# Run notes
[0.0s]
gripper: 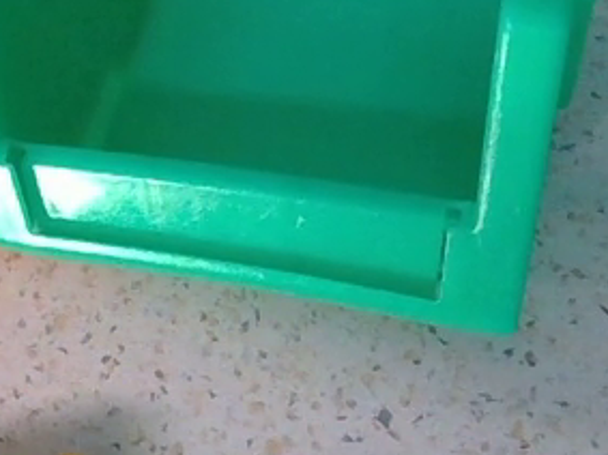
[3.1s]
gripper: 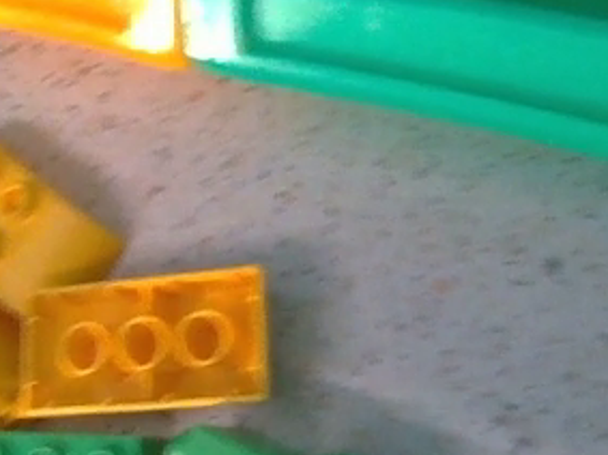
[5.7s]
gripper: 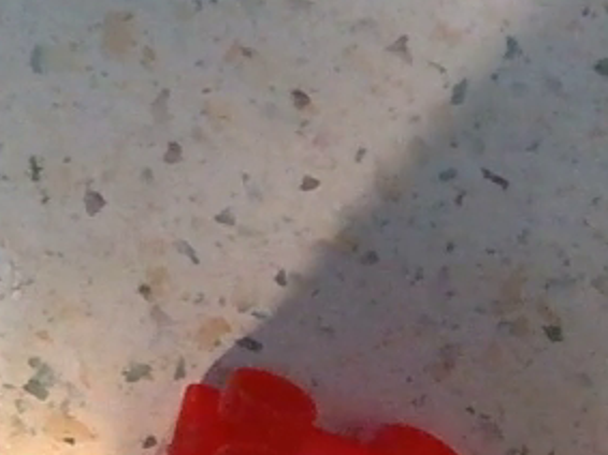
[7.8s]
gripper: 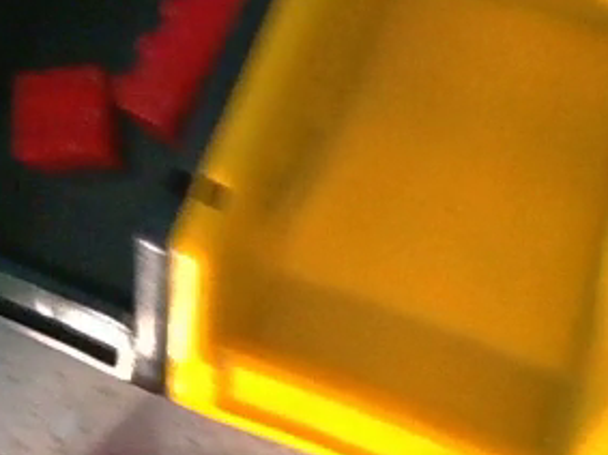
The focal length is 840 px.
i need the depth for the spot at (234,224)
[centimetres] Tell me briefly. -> 22.1 centimetres or so.
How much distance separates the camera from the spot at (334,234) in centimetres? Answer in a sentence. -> The spot at (334,234) sits about 28.7 centimetres away.
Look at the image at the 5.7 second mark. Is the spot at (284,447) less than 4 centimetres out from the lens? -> no
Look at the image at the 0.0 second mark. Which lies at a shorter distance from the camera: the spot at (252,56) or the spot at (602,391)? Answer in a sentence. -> The spot at (602,391) is closer.
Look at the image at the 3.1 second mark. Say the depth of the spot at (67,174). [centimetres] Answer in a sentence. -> I'd say 24.7 centimetres.
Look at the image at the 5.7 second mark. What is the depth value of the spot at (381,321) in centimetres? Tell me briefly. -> 8.9 centimetres, roughly.
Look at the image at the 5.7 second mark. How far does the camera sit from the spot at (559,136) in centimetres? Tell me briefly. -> Close to 8.5 centimetres.
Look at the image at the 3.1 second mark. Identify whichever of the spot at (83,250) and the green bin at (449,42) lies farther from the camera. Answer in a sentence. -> The spot at (83,250) is farther.
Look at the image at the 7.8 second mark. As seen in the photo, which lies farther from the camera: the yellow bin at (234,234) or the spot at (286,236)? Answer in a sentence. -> That's the spot at (286,236).
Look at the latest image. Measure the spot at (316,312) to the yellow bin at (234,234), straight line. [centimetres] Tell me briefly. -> Approximately 6.8 centimetres.
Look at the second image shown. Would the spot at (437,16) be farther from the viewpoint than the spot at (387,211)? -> no
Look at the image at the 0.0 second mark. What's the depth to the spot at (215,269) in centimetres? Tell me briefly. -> 17.6 centimetres or so.
